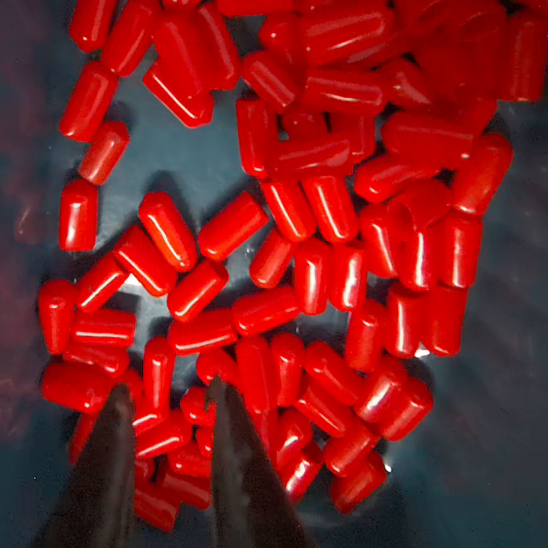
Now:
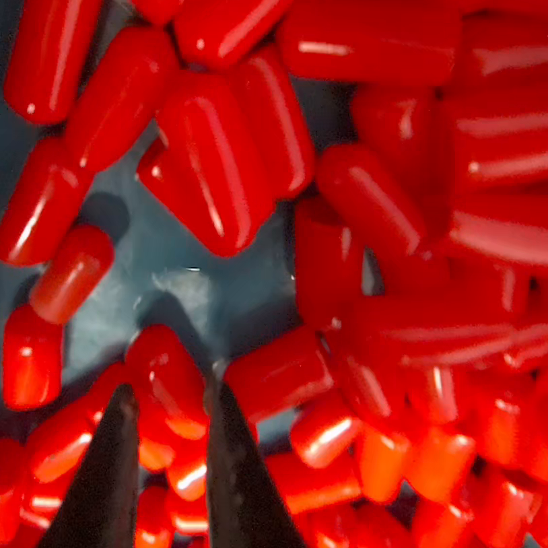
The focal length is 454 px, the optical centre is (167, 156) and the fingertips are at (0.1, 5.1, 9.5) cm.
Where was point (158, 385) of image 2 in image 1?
[157, 228]
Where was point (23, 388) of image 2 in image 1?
[73, 233]
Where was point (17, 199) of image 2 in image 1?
[74, 97]
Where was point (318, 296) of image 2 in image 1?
[251, 152]
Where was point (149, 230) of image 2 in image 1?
[148, 125]
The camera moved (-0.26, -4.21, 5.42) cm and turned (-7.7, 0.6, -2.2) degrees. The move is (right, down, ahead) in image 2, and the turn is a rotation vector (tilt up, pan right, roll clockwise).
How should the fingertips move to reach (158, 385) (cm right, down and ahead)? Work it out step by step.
Match in image 1: (157, 228)
Lens distortion: small
Without the rotation = (157, 228) rotated by (7.7, -0.6, 2.2) degrees = (151, 166)
Disparity in y = 166 - 385 = -219 px
Pixels from centre = 166 - 156 = 10 px
Depth = (focal length * move down - pixels from centre * move ahead) / disparity = (454 * (-4.21) - 10 * 5.42) / (-219) = (-1911.34 - 54.2) / (-219) = -1965.54 / (-219) = 9.0 cm
Right of the camera ≈ -0.2 cm
Down from the camera ≈ 4.2 cm
Offset = (right, down, depth) - fingertips = (-0.2, 4.2, 9.0) - (0.1, 5.1, 9.5) = (-0.3, -0.9, -0.5) cm
Is that point where the fingertips would close? maybe
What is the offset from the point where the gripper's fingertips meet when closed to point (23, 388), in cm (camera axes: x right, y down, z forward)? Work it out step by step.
Match in image 1: (73, 233)
Lens distortion: small
Without the rotation = (73, 233) rotated by (7.7, -0.6, 2.2) degrees = (68, 168)
Disparity in y = 168 - 388 = -220 px
Pixels from centre = 168 - 156 = 12 px
Depth = (focal length * move down - pixels from centre * move ahead) / disparity = (454 * (-4.21) - 12 * 5.42) / (-220) = (-1911.34 - 65.04) / (-220) = -1976.38 / (-220) = 9.0 cm
Right of the camera ≈ -2.9 cm
Down from the camera ≈ 4.3 cm
Offset = (right, down, depth) - fingertips = (-2.9, 4.3, 9.0) - (0.1, 5.1, 9.5) = (-3.0, -0.8, -0.5) cm
Is that point where the fingertips would close? maybe
